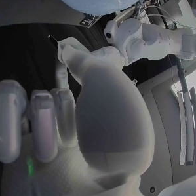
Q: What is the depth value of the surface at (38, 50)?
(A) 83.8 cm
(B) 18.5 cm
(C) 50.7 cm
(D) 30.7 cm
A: (C)
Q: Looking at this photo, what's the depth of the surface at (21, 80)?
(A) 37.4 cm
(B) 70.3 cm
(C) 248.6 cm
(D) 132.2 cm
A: (A)
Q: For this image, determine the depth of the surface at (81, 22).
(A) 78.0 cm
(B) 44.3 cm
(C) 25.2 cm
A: (B)
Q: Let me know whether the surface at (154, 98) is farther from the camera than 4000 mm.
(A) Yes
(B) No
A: (B)
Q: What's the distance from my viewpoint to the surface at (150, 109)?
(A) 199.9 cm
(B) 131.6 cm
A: (A)
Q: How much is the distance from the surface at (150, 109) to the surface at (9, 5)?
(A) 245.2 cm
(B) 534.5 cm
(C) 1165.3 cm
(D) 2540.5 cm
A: (A)
